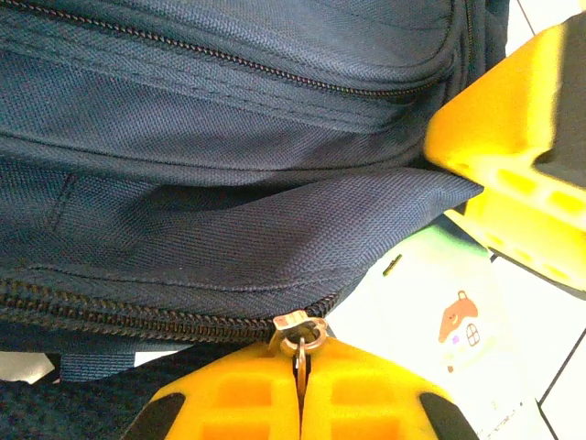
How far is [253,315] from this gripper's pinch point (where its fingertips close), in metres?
0.01

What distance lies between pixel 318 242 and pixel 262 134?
2.07 inches

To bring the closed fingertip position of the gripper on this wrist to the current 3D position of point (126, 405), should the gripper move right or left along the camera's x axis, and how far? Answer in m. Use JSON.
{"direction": "left", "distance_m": 0.054}

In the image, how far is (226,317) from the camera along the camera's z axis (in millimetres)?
94

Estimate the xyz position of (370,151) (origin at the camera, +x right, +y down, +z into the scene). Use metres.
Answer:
(0.033, -0.029, 0.151)

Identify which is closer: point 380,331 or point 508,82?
point 508,82

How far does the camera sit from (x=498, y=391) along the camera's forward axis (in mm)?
218

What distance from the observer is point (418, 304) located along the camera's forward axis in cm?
19.5

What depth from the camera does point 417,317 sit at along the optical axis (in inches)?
7.63

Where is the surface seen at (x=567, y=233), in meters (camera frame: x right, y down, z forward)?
(0.095, 0.004, 0.123)

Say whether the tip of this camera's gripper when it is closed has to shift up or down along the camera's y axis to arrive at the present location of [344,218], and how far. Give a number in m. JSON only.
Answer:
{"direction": "up", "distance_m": 0.035}

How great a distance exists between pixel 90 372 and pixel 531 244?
0.16 m

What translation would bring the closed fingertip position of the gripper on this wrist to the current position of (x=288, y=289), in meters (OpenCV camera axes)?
(-0.002, -0.016, 0.005)

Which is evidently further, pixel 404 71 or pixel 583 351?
pixel 583 351

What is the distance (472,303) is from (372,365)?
0.17 m

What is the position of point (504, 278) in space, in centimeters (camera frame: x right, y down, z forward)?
(14.3, 3.7, 24.0)

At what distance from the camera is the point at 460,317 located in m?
0.21

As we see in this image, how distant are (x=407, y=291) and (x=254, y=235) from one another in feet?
0.38

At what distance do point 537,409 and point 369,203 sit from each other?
225 millimetres

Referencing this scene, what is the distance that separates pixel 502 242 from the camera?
13.6 cm

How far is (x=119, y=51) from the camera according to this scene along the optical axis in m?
0.11

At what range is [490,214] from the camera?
5.33 inches

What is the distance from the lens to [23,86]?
0.337ft

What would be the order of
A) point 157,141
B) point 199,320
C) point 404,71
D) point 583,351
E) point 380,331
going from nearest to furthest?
point 199,320 → point 157,141 → point 404,71 → point 380,331 → point 583,351

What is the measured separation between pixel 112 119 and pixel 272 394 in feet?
0.32

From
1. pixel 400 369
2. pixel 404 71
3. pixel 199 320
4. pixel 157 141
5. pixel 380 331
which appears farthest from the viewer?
pixel 380 331

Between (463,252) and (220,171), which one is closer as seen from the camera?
(220,171)
